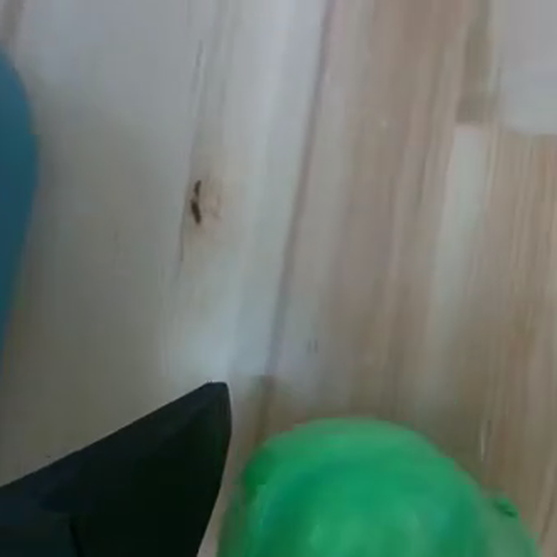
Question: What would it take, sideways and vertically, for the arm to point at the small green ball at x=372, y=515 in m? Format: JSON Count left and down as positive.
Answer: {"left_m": 0.006, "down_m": 0.014}

